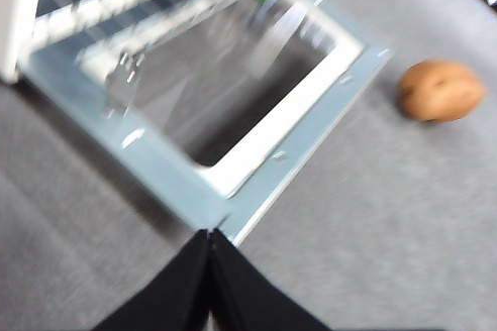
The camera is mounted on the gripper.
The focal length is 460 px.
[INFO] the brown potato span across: 58 mm
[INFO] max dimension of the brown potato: 84 mm
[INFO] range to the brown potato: 440 mm
